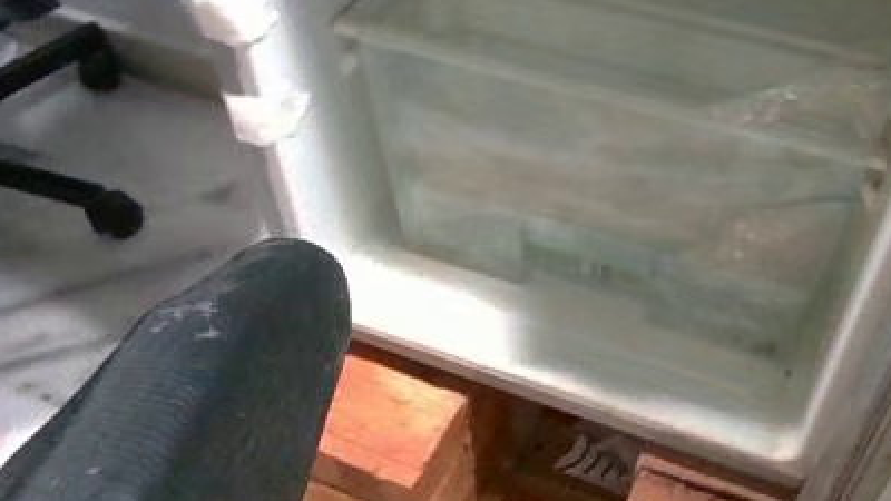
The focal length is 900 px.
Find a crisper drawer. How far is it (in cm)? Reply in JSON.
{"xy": [662, 156], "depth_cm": 60.3}
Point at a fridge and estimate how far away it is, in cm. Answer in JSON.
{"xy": [553, 205], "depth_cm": 67.6}
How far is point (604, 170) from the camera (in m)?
0.632
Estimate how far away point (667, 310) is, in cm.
71.1
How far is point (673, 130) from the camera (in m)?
0.584
